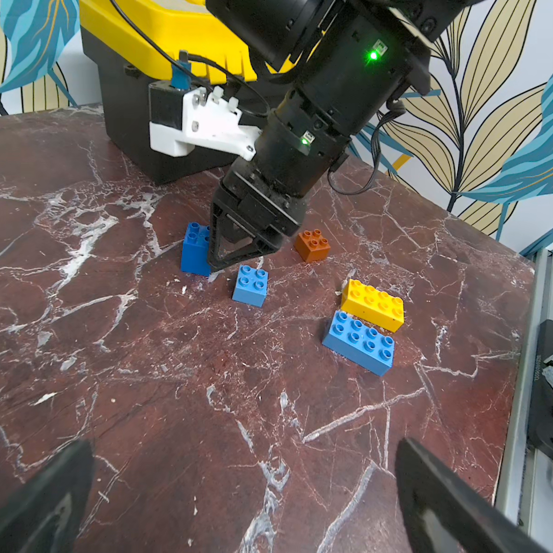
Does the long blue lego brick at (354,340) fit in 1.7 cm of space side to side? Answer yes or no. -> no
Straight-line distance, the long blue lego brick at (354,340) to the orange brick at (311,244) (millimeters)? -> 127
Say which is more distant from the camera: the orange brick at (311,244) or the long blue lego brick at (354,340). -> orange brick
